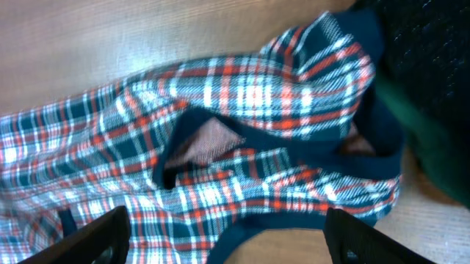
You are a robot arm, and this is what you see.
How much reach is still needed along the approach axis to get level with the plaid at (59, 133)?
18.8 cm
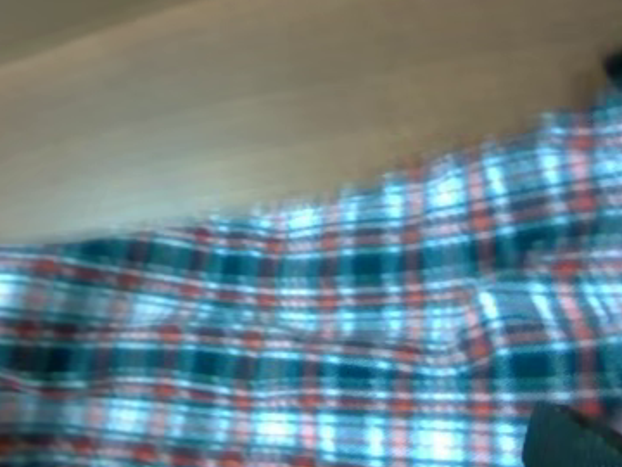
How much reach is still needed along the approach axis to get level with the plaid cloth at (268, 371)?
20.9 cm
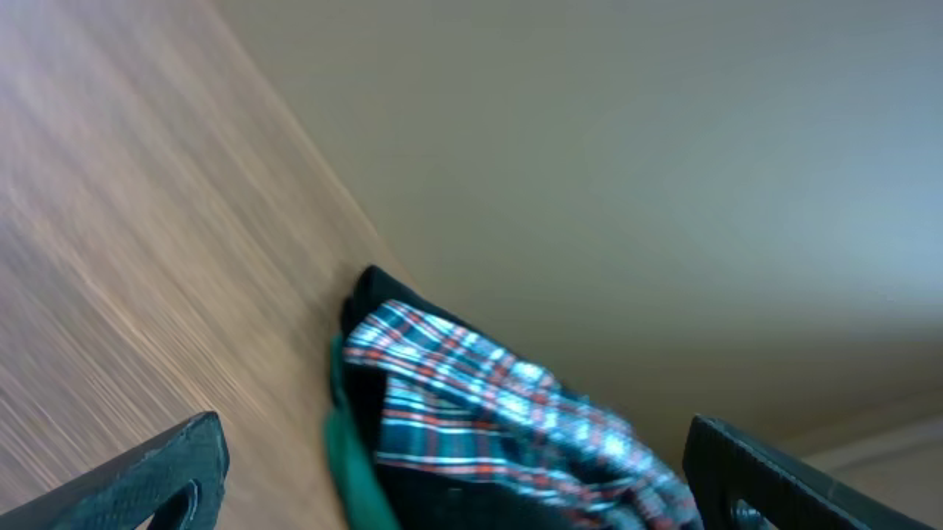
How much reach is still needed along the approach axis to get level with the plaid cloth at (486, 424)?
19.4 cm
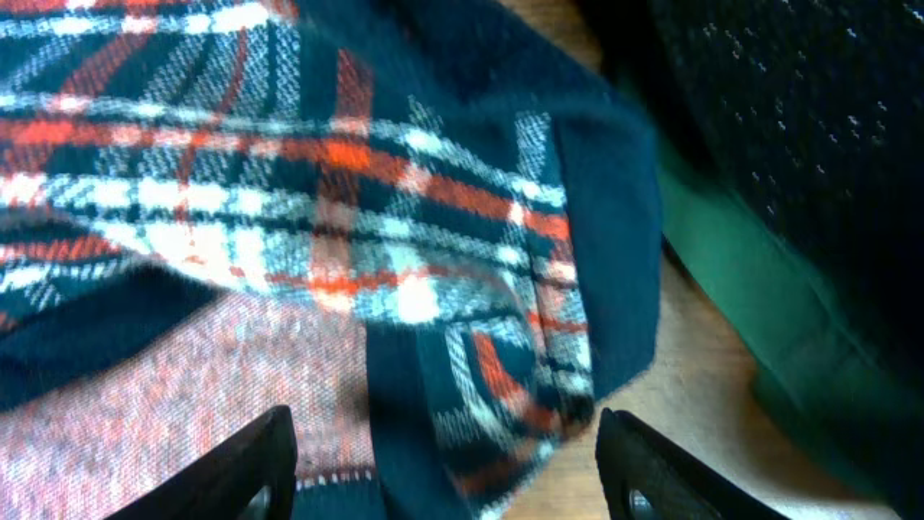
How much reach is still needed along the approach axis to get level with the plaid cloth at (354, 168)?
1.9 cm
